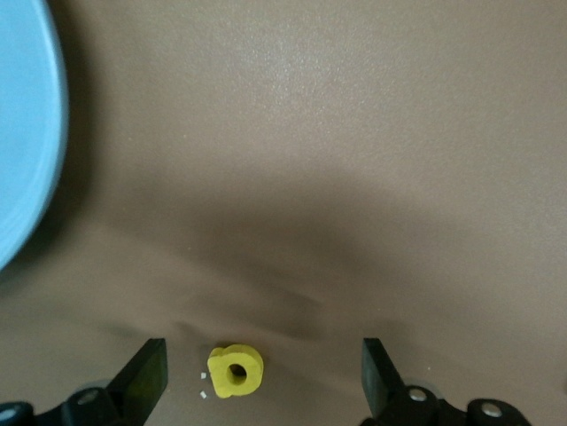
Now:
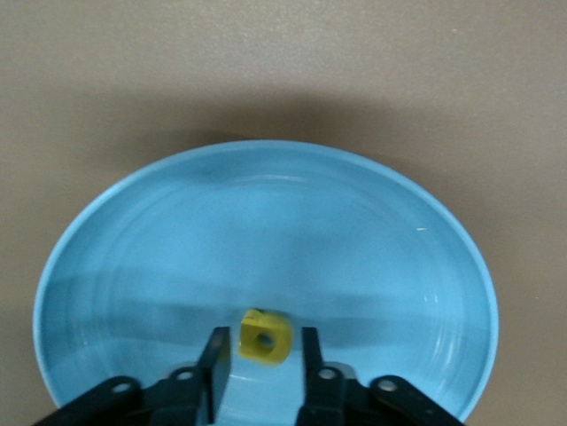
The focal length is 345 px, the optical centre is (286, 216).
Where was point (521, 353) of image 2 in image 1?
[166, 211]
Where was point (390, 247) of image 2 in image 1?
out of view
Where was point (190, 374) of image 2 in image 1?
on the gripper
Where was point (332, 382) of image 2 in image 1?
on the gripper
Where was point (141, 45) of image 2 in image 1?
out of view
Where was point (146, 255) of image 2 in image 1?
out of view
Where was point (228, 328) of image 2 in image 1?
on the gripper
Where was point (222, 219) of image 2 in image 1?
out of view
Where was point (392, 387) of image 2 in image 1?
on the gripper
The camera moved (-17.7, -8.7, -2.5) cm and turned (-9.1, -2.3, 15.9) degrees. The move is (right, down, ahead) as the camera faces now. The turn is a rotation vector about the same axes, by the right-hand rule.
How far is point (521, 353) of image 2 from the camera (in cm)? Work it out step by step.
Same point in image 1: (166, 211)
Lens distortion: small
Without the rotation = (166, 211) rotated by (9.1, 2.3, -15.9) degrees = (176, 188)
Parallax in x = 176 - 521 = -345 px
Pixels from centre = 176 - 286 = -110 px
Depth = (focal length × move right - pixels from centre × move ahead) / parallax = (345 × (-17.7) - (-110) × (-2.5)) / (-345) = (-6106.5 - 275) / (-345) = -6381.5 / (-345) = 18.5 cm
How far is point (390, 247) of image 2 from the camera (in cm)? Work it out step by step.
Same point in image 1: out of view, so can't triangulate
Depth ≈ 14.6 cm
